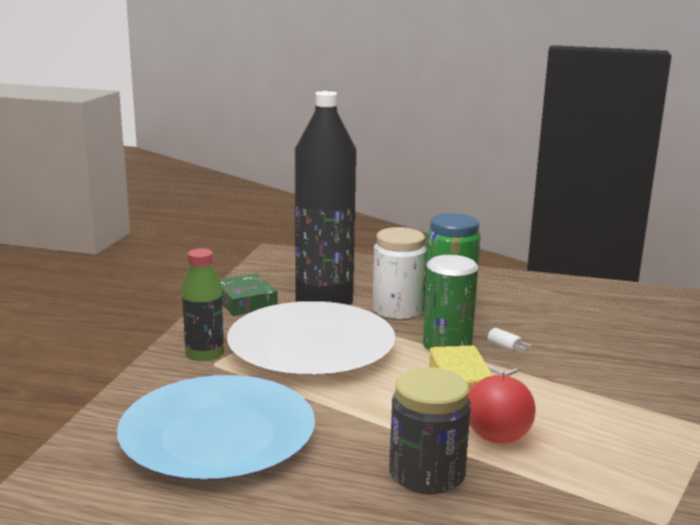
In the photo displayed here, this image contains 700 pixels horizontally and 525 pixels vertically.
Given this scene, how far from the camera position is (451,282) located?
108.2 cm

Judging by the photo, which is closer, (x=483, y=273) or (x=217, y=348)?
(x=217, y=348)

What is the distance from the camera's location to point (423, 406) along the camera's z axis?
80.9 cm

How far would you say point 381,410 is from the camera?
993 mm

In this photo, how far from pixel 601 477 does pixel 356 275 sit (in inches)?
24.01

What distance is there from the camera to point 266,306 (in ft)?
4.116

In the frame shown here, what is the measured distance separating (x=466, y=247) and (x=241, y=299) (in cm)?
32.9

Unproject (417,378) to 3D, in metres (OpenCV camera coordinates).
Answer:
(0.066, 0.115, 0.847)

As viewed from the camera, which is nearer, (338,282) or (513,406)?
(513,406)

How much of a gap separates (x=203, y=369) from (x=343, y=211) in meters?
0.301

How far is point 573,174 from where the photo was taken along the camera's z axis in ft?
7.461

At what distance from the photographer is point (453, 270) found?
1.081 metres

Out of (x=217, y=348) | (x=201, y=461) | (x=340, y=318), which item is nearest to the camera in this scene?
(x=201, y=461)

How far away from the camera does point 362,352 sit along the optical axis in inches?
44.02

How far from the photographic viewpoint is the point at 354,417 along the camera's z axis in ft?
3.212

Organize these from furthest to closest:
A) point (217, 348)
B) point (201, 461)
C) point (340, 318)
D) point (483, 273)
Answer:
point (483, 273) → point (340, 318) → point (217, 348) → point (201, 461)

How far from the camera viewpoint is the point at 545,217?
2332 mm

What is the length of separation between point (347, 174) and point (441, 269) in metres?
0.211

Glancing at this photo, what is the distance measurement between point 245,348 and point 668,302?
65.9 cm

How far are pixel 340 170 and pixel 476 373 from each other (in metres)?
0.357

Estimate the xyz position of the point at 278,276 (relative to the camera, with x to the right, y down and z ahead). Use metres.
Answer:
(-0.116, 0.022, 1.386)

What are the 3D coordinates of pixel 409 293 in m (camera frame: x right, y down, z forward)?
(0.084, 0.044, 1.213)

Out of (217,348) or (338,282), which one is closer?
(217,348)
